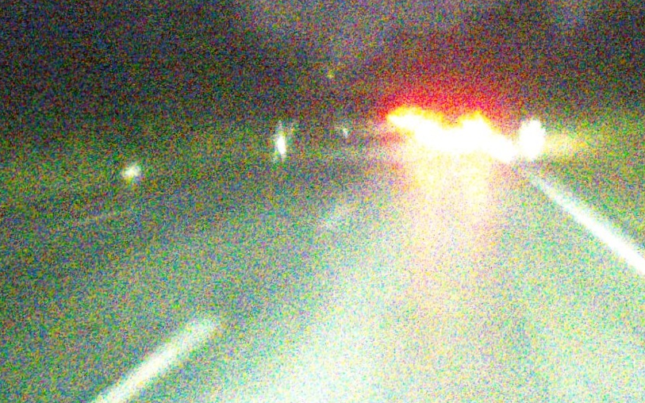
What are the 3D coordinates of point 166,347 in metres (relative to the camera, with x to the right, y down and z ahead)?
(-0.99, 0.88, 8.47)

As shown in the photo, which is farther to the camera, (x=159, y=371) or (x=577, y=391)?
(x=159, y=371)

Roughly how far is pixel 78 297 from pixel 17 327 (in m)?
1.39

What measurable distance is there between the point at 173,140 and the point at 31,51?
8.46m

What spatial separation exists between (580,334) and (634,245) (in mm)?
5549

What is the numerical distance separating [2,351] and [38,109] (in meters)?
26.2

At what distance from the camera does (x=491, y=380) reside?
7.27 metres

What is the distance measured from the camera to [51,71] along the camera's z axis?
3523 cm

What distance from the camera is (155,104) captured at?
42.6 meters

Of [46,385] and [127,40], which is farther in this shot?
[127,40]

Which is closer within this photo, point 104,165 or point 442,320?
point 442,320

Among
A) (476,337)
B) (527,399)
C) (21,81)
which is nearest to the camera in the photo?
(527,399)

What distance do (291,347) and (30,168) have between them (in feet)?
73.8

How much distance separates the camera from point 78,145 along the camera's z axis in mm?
36949

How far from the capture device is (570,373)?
24.6ft

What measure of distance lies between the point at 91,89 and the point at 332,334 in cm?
3076

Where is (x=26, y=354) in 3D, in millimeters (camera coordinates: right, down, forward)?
(-1882, 925, 8641)

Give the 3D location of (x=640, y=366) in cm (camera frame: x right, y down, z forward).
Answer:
(191, 95, 762)

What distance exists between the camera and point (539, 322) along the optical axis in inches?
367

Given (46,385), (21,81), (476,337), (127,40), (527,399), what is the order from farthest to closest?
(127,40), (21,81), (476,337), (46,385), (527,399)

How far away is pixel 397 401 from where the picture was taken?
6755 millimetres

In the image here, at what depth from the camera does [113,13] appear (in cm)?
4238

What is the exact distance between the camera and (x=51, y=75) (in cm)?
3532
